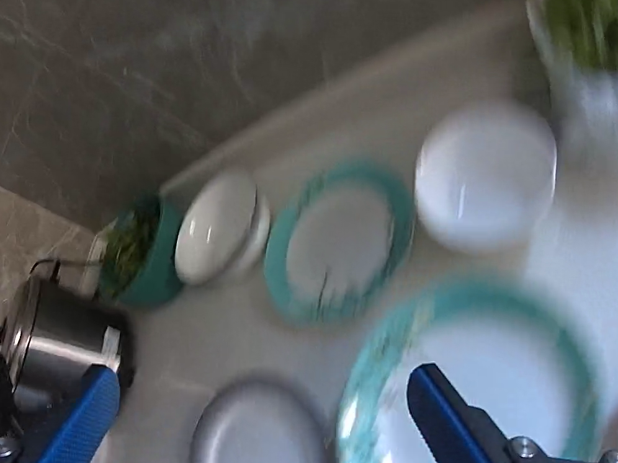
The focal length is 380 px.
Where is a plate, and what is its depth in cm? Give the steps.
Location: (340, 239)
Edge pixels: (279, 310), (396, 176)
Span in pixels = sqrt((396 - 279)^2 + (310 - 176)^2) = 178 px
Real span ≈ 18.0 cm
Depth = focal length * real span / span in pixels = 380 * 18.0 / 178 = 38.4 cm
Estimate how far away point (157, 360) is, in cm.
53.0
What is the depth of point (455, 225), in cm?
26.6
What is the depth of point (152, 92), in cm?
47.8
